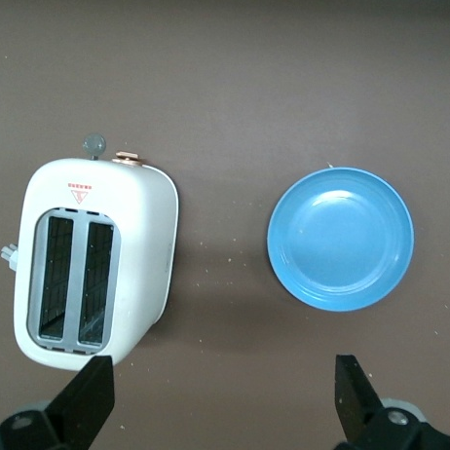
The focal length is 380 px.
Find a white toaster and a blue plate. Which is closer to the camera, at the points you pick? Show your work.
White toaster: pixel (92, 260), depth ~ 39.8 cm
Blue plate: pixel (340, 230), depth ~ 53.2 cm
Comparison: 39.8 < 53.2
Closer to the camera: white toaster
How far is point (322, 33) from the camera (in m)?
0.514
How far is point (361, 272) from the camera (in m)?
0.535
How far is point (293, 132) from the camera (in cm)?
52.7
